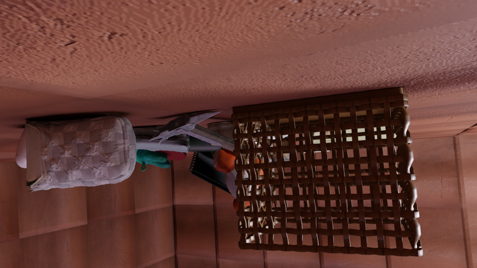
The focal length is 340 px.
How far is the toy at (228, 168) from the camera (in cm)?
81.7
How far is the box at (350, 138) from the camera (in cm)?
80.4
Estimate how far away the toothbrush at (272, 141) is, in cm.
91.1
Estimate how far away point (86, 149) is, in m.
0.495
